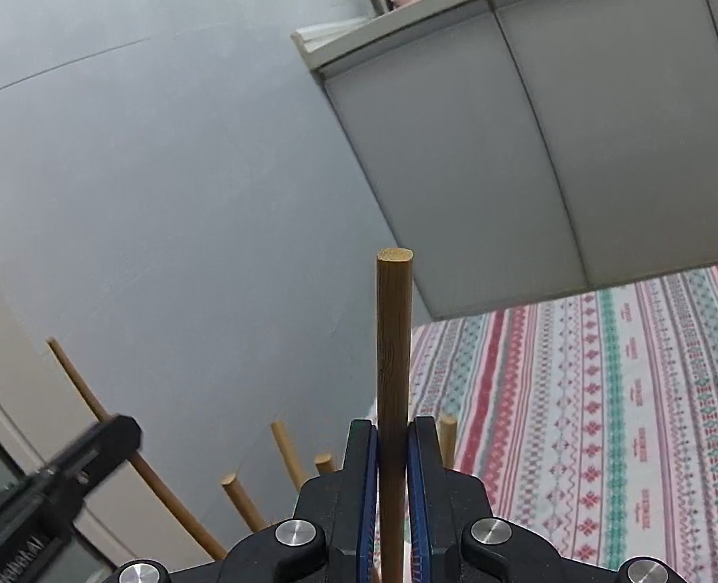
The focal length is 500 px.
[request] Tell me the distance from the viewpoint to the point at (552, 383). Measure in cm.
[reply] Approximately 50.8 cm.
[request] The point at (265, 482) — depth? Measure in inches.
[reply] Approximately 27.4 in.
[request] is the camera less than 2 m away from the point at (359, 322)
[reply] Yes.
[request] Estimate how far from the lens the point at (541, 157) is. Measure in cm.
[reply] Approximately 92.2 cm.
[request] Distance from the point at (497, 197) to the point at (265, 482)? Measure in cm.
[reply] Approximately 69.6 cm.
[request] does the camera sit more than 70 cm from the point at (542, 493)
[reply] No.
